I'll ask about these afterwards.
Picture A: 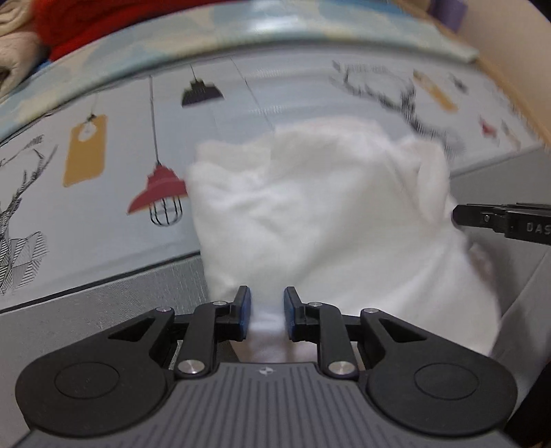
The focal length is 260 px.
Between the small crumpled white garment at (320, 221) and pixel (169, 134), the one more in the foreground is the small crumpled white garment at (320, 221).
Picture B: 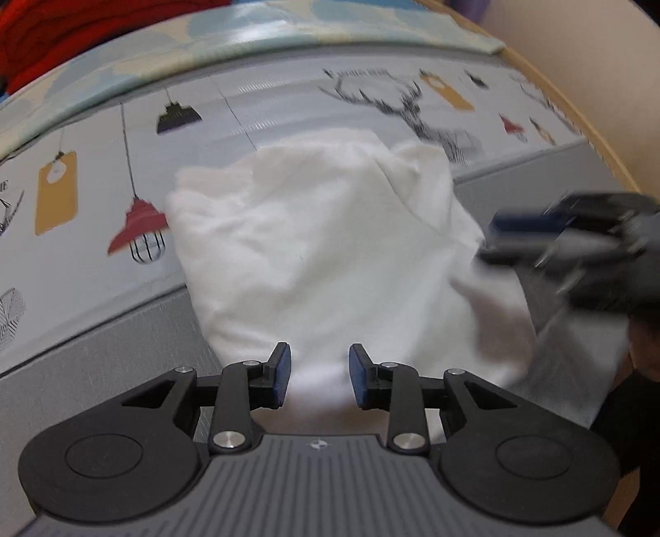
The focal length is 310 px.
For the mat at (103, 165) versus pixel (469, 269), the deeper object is the mat at (103, 165).
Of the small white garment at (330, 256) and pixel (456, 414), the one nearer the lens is pixel (456, 414).
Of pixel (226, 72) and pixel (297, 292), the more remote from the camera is pixel (226, 72).
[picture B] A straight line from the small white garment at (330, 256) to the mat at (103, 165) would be 271 mm long.
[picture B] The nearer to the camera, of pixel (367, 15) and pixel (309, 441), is pixel (309, 441).
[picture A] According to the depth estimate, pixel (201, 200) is 184 mm from the camera.
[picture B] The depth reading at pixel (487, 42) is 653 mm.
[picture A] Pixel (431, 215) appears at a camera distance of 185 mm.
